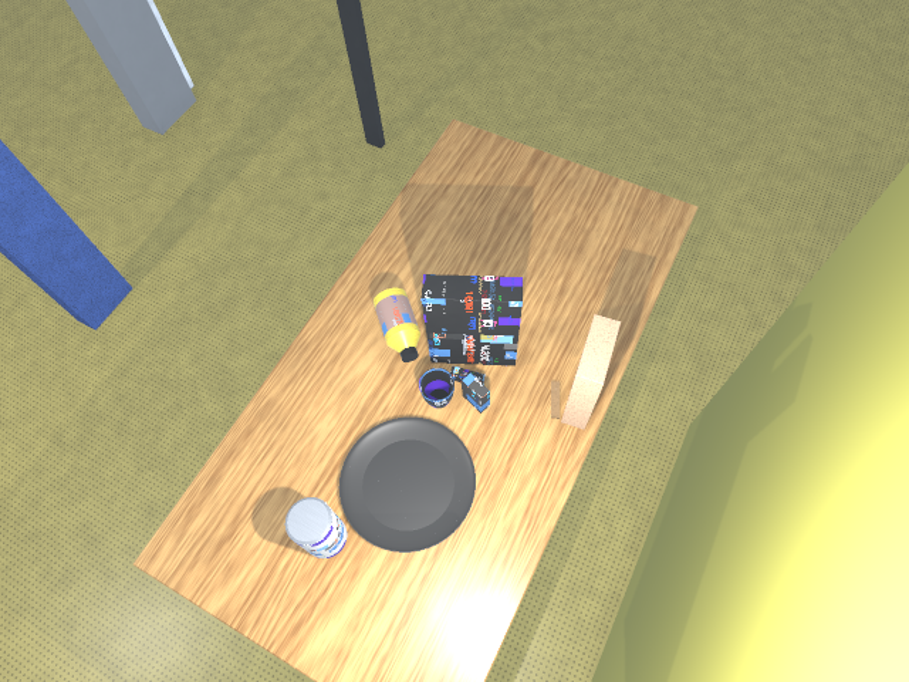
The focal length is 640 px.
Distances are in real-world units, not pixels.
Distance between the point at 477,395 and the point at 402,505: 21.0 centimetres
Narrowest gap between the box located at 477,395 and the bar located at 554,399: 10.3 centimetres
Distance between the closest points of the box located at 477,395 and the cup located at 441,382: 1.1 centimetres
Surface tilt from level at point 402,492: 0°
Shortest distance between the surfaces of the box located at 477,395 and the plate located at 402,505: 6.0 centimetres
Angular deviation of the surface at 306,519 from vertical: 90°
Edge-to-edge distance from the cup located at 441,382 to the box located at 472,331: 3.9 centimetres
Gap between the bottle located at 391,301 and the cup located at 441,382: 5.0 centimetres
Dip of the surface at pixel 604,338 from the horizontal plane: 0°
